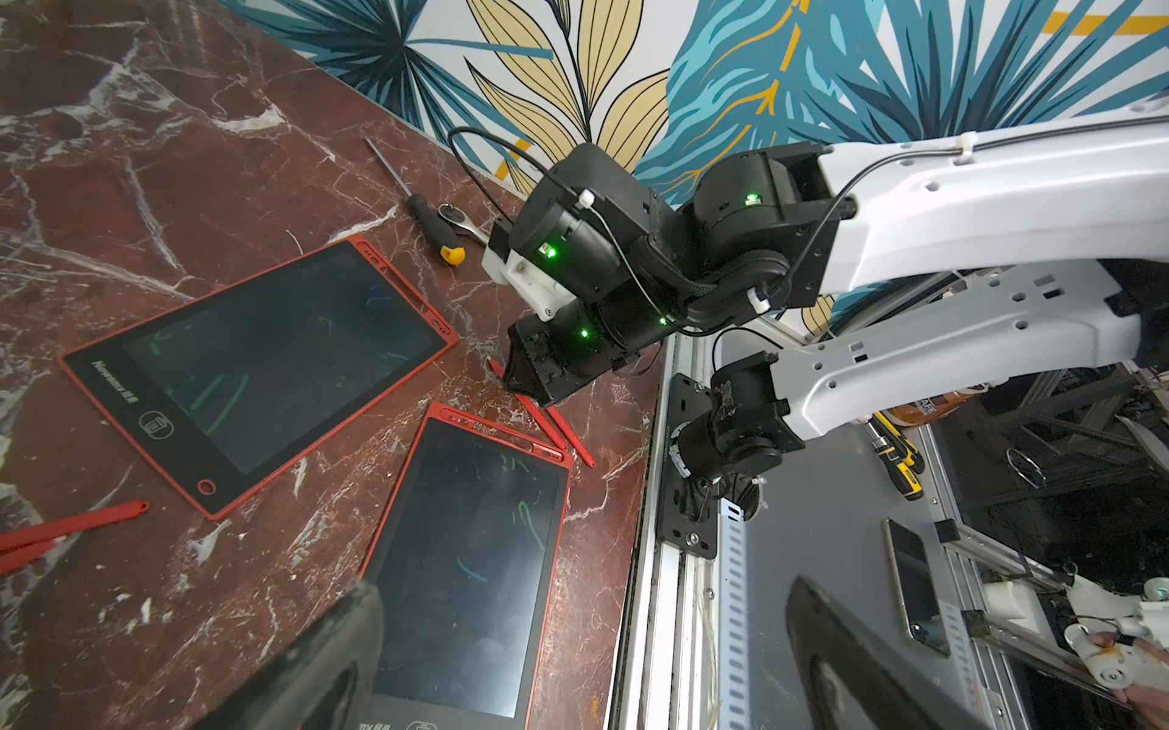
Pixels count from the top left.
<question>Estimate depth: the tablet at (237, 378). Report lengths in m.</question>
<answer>Somewhere near 0.307 m.</answer>
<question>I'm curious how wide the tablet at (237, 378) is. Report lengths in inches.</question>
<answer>roughly 5.6 in</answer>
